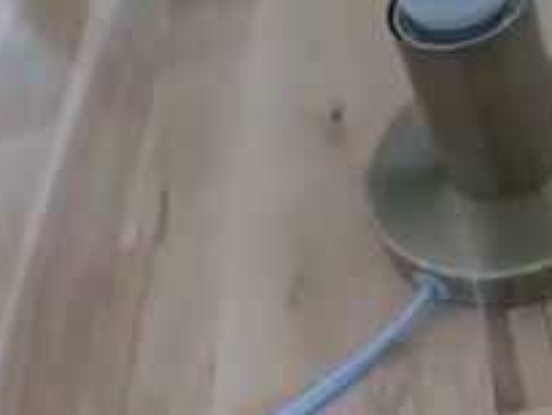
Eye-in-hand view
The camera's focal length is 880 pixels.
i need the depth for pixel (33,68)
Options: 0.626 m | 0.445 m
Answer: 0.445 m
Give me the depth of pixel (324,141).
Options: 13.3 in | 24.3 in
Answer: 13.3 in
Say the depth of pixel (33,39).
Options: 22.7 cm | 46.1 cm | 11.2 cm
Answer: 46.1 cm
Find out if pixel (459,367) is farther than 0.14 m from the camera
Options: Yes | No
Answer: Yes
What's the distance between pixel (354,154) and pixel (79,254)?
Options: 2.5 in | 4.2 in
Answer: 4.2 in
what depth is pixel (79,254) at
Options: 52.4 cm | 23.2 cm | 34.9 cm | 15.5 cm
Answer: 34.9 cm
